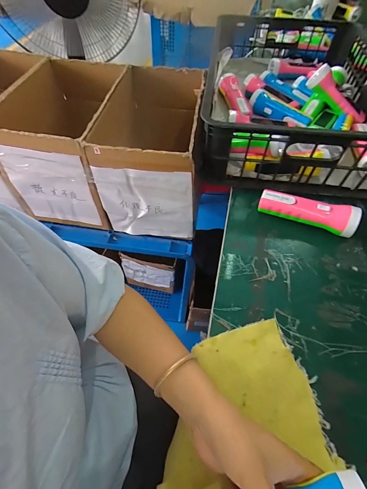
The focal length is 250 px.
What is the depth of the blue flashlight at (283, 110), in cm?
62.9
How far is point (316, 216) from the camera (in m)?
0.425
